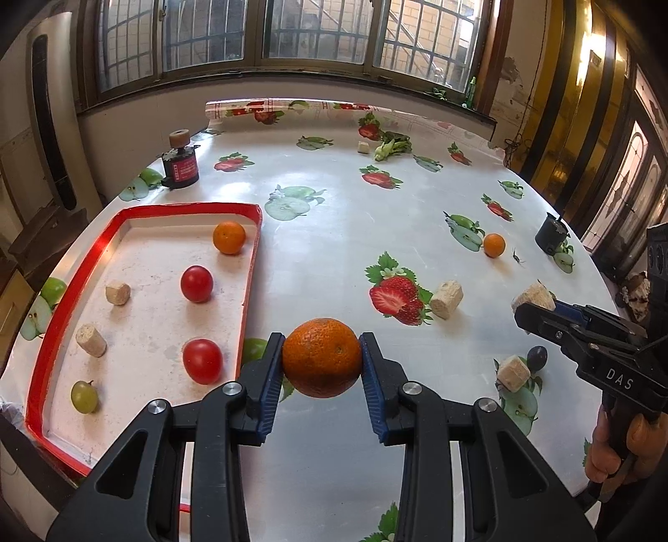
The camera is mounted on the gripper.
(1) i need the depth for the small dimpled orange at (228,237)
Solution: 24.8 cm
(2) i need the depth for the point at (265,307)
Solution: 23.0 cm
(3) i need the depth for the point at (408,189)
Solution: 41.6 cm
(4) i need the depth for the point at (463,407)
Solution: 7.1 cm
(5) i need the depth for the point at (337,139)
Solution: 56.1 cm
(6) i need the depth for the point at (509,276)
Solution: 29.6 cm
